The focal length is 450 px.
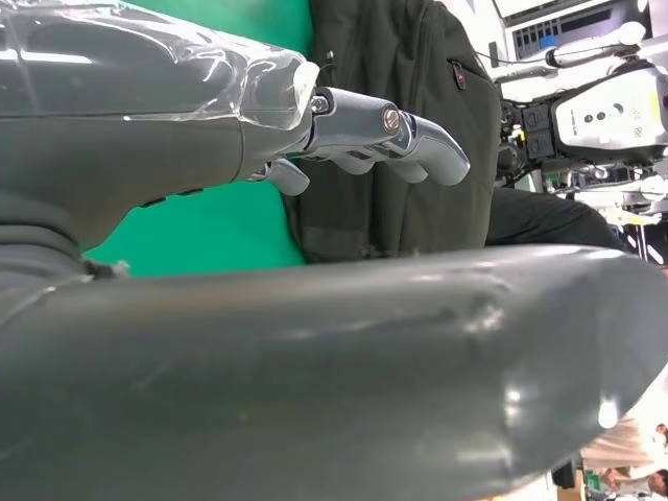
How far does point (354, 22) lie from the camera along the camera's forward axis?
0.487m

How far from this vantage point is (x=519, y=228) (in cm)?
88.6

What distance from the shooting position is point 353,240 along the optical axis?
447 millimetres

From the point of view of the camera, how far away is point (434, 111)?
1.482 feet

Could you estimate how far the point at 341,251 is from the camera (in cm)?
44.9

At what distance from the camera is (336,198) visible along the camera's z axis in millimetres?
448

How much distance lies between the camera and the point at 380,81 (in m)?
0.455
